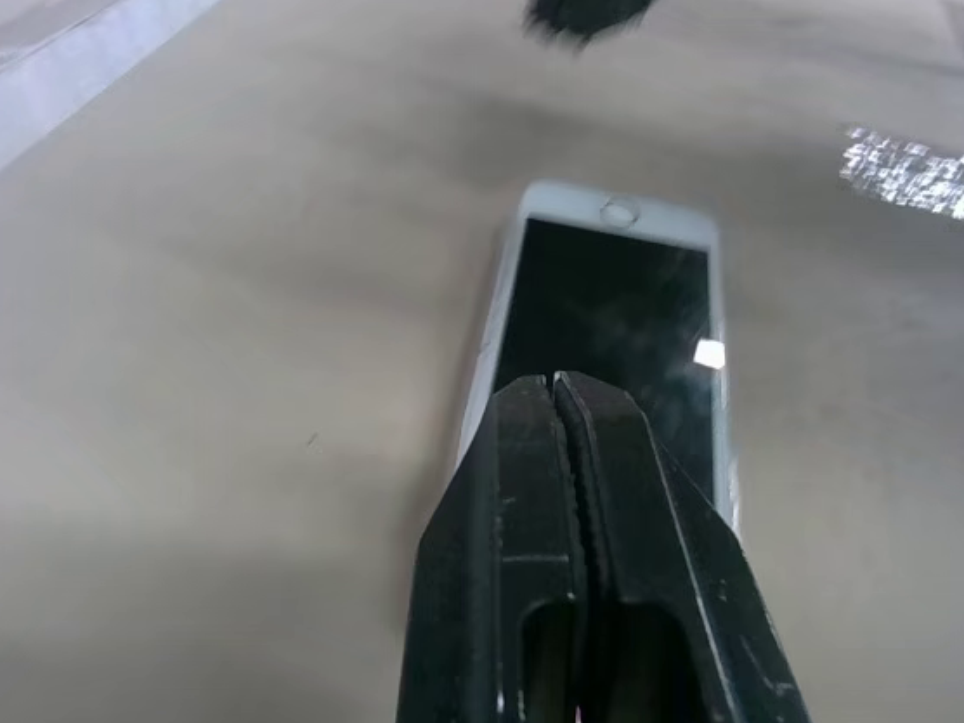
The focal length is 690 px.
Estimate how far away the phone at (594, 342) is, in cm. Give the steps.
Real size ≈ 5.8 cm
Opposite edges: (487, 318), (726, 372)
Size in pixels = √((726 - 487)² + (372 - 318)²) = 245 px
Distance from the camera = focal length · real size / size in pixels = 690 · 5.8 / 245 = 16.3 cm
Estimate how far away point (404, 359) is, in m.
0.158
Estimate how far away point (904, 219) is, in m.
0.223
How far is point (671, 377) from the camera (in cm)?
15.9
